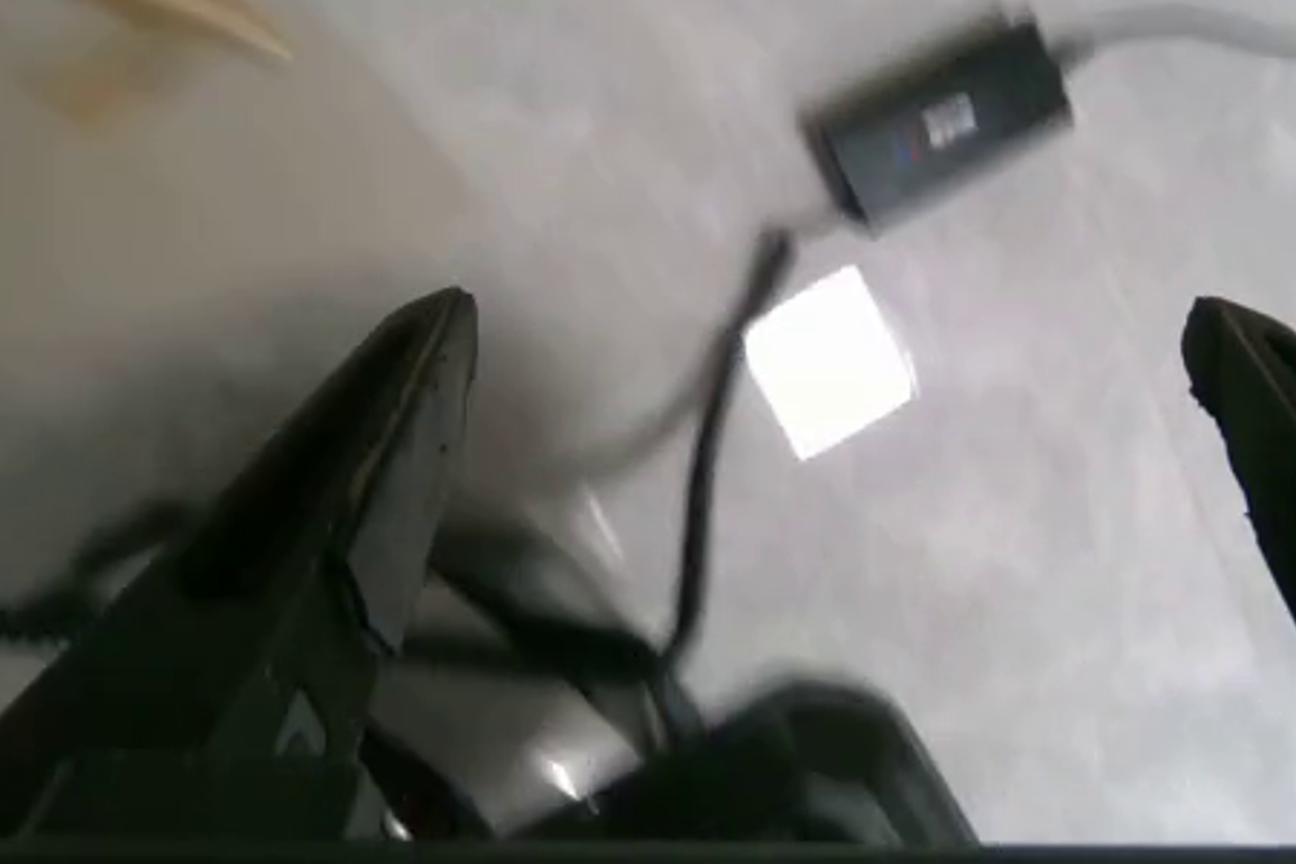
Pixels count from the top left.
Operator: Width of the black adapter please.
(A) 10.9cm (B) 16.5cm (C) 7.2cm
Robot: A
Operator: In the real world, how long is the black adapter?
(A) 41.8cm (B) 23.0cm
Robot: B
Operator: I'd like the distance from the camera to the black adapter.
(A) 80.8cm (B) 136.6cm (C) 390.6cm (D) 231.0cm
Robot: A
